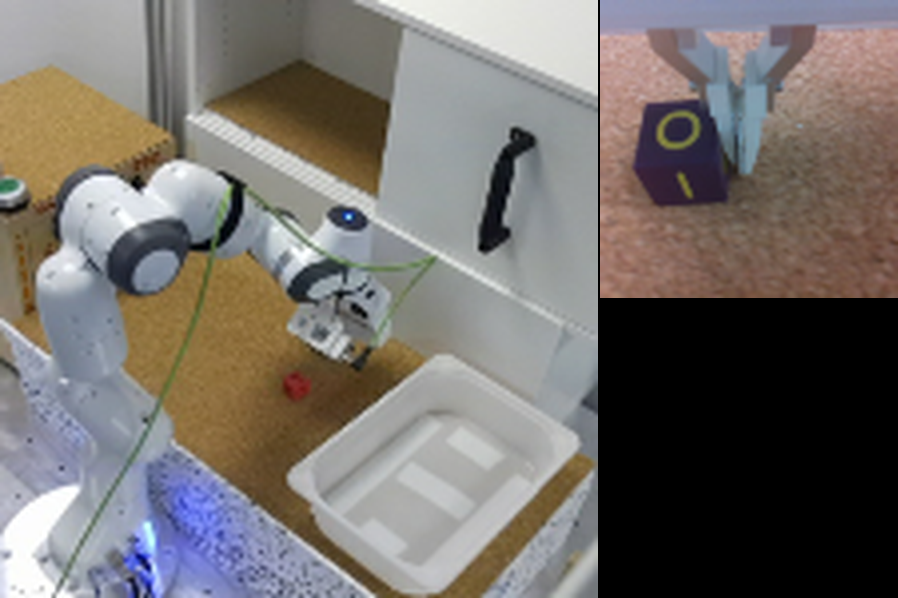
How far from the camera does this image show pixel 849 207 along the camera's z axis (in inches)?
6.72

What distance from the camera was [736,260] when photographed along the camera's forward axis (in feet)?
0.519

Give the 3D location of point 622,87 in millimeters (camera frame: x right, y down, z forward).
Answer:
(-78, -38, 226)

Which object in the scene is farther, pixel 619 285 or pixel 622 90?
pixel 622 90

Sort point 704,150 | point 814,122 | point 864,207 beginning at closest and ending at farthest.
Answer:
point 704,150 < point 864,207 < point 814,122

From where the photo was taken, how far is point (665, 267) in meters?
0.157

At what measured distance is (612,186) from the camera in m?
0.182

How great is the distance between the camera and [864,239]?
0.161 meters

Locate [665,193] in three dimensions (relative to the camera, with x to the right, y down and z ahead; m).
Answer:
(-0.038, 0.019, 0.164)

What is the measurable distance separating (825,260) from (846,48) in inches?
5.59

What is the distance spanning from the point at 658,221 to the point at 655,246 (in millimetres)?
12

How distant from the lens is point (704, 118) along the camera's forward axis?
157mm

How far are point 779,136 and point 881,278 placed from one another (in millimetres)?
84

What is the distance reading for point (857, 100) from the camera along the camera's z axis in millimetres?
210

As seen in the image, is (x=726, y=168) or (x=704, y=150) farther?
(x=726, y=168)

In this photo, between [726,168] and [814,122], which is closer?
[726,168]

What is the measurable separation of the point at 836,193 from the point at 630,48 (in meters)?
0.166

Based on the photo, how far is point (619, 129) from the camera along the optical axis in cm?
20.5

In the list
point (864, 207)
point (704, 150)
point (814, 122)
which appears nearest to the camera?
point (704, 150)

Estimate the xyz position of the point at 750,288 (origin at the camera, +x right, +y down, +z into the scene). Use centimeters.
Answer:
(-0.1, 5.6, 15.1)

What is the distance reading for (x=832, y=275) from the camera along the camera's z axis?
0.502 feet

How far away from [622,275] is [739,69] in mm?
135

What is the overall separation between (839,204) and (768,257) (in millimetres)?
41
